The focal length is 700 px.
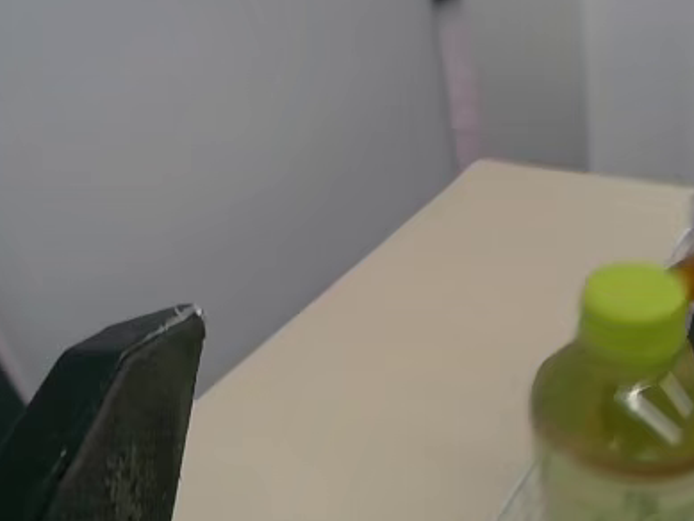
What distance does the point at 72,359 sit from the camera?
76 millimetres

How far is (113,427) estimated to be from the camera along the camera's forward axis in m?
0.070

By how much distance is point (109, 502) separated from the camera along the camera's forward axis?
6.9 cm

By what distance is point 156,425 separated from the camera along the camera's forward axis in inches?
3.21

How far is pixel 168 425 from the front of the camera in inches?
3.39

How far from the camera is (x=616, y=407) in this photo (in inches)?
7.94

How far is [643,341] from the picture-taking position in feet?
0.638

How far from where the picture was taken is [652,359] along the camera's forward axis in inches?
7.72
